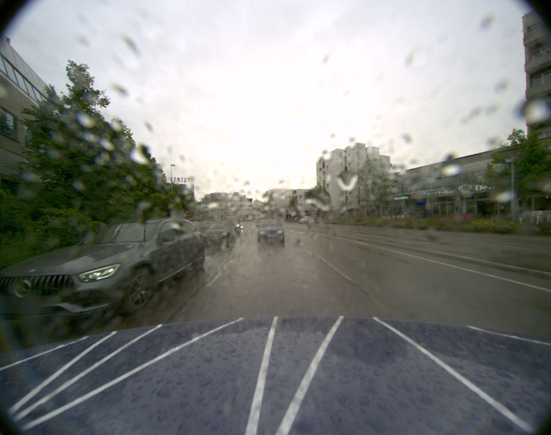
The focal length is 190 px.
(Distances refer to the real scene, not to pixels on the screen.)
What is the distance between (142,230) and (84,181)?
43.7 ft

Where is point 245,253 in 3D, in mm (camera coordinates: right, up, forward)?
(-1458, -1587, 9089)

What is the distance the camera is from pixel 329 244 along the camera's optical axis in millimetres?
10744

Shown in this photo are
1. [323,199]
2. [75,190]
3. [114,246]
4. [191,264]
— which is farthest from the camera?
[323,199]

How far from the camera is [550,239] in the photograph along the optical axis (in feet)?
31.4

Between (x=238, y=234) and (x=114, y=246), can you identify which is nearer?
(x=114, y=246)

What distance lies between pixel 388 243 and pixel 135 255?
1114 cm

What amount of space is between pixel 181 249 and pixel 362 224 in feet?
76.0

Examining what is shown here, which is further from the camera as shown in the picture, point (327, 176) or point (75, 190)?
point (327, 176)

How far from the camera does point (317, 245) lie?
10.8m

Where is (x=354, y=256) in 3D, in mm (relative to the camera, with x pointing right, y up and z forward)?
(3043, -1445, 7544)

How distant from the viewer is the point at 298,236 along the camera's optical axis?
51.1 feet

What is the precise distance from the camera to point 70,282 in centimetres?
265

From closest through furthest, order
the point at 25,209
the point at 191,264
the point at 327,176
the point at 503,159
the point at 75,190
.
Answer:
1. the point at 191,264
2. the point at 25,209
3. the point at 75,190
4. the point at 503,159
5. the point at 327,176

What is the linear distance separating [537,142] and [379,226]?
46.5ft

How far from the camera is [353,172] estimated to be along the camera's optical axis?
55.9 meters

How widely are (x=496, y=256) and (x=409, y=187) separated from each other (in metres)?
27.5

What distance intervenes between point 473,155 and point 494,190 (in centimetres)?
495

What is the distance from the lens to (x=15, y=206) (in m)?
8.86

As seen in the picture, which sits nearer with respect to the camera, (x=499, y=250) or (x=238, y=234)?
(x=499, y=250)

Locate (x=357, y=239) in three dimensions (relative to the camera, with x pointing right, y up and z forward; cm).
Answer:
(526, -126, 1253)

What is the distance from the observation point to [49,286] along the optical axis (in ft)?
8.26

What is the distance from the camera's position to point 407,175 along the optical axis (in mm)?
30143
